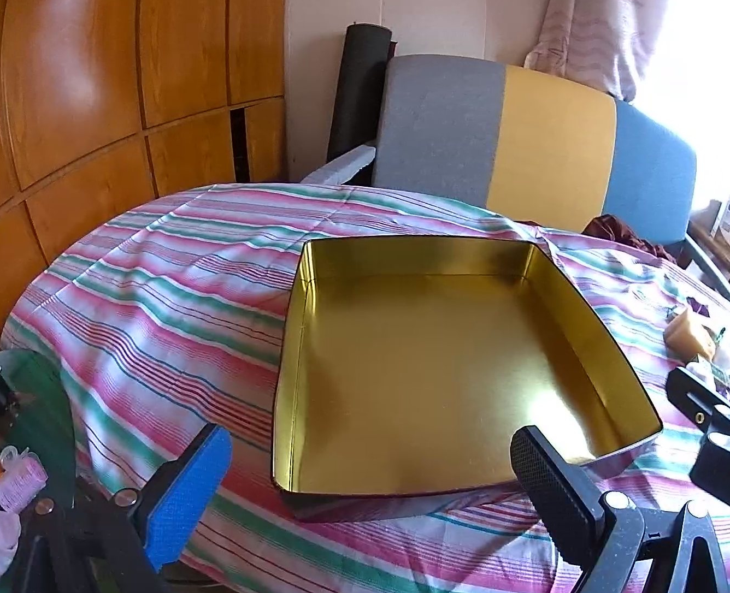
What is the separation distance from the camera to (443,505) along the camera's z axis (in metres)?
0.164

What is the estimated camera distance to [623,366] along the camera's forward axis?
0.716 ft

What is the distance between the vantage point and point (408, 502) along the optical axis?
151mm

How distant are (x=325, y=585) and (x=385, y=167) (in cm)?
109.0

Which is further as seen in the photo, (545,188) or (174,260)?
(545,188)

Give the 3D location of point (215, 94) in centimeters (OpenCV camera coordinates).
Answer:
(-48.8, -67.4, 87.8)

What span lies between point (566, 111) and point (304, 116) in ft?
3.424

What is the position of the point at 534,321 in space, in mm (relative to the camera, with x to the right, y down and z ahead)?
(184, 25, 333)

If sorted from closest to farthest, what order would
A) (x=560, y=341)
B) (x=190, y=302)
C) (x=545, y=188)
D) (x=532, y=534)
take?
(x=532, y=534), (x=560, y=341), (x=190, y=302), (x=545, y=188)

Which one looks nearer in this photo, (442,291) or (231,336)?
(231,336)

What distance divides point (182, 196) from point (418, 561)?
2.532ft

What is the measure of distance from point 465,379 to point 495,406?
0.119 feet

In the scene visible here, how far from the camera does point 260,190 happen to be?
0.634 m

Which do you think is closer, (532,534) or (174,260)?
(532,534)

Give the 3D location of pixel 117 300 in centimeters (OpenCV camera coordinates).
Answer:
(-32.4, -0.3, 35.3)

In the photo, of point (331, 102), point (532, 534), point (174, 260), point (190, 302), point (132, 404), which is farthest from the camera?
point (331, 102)

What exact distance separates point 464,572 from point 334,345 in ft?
0.710

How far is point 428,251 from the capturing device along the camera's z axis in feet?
1.259

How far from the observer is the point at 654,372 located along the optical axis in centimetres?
27.3

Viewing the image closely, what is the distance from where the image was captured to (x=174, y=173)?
2.747ft

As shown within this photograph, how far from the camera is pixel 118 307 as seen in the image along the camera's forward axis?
0.339m

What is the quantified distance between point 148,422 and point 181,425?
3.4cm

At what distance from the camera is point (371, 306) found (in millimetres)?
349
